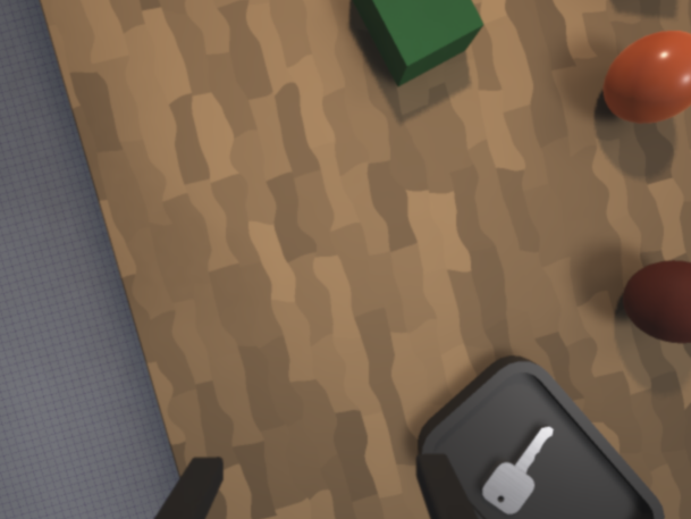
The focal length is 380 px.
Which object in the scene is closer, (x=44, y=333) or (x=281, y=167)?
(x=281, y=167)

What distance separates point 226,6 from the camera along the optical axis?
8.11 inches

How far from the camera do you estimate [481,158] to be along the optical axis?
216 mm

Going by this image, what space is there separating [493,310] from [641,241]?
0.310 ft

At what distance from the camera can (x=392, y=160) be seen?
0.214m

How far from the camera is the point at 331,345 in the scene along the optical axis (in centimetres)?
21.7

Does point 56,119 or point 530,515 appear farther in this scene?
point 56,119

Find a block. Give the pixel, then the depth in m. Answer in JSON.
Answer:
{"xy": [416, 23], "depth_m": 0.186}

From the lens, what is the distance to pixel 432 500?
87 mm

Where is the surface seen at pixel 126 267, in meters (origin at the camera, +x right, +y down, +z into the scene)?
(-0.121, 0.004, 0.210)

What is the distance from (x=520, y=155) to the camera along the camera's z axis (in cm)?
21.7

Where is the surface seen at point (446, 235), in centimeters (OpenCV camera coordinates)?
(5.7, -1.3, 21.7)

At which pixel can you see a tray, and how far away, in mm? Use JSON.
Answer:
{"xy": [561, 466], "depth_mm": 223}

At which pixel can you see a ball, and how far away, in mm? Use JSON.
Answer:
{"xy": [667, 301], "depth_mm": 187}

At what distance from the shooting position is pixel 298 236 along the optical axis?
213 millimetres

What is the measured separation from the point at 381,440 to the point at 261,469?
0.070 metres

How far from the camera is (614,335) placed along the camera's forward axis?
0.734 feet

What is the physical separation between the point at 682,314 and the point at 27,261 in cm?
120.7

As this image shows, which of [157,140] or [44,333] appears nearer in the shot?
[157,140]

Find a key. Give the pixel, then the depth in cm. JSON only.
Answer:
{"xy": [514, 476], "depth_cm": 21.8}

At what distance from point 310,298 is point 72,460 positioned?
1.114m
